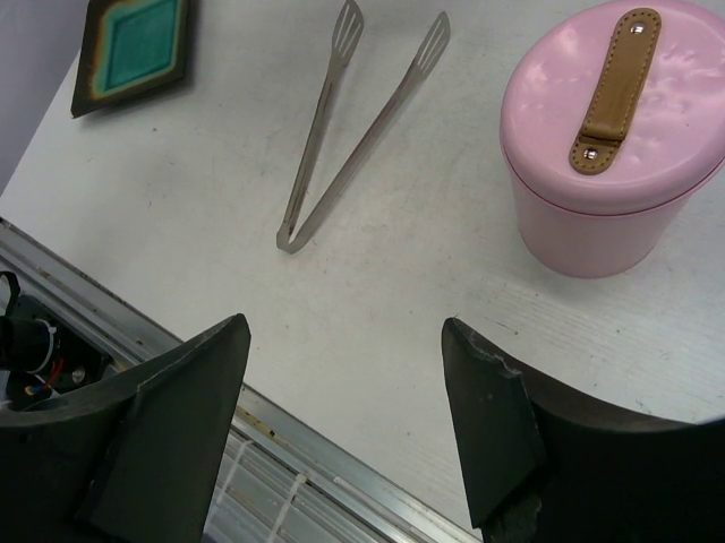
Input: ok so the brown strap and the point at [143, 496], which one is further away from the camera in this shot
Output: the brown strap
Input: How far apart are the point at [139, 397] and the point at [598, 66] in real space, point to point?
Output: about 23.6 cm
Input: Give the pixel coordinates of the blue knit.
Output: I don't see the blue knit anywhere in the frame.
